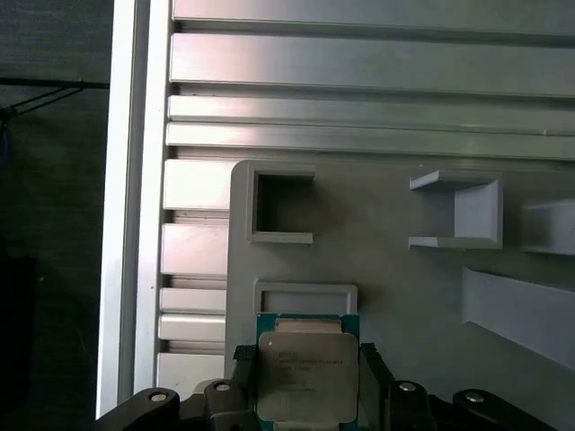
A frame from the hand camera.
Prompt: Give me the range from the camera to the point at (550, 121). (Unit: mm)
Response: 222

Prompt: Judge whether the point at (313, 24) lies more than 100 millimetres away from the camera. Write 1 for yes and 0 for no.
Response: 1

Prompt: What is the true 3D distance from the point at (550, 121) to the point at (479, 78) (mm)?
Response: 52

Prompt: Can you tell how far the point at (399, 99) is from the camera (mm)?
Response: 224

